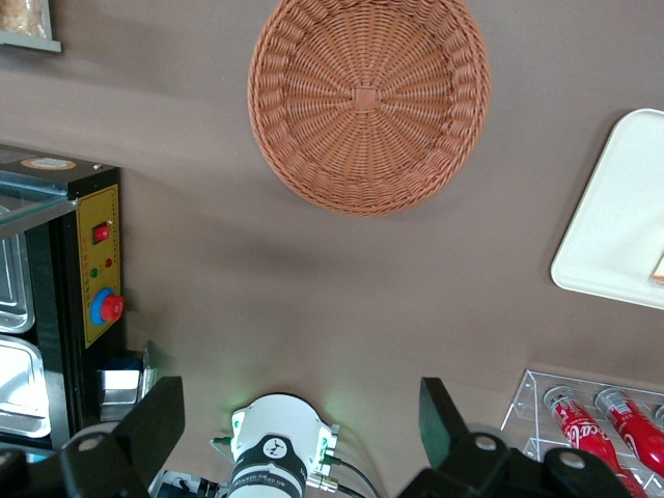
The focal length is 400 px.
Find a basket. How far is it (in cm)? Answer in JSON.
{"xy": [369, 90], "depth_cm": 52.8}
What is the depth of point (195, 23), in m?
0.522
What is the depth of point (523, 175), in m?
0.566
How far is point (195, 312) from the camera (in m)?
0.690
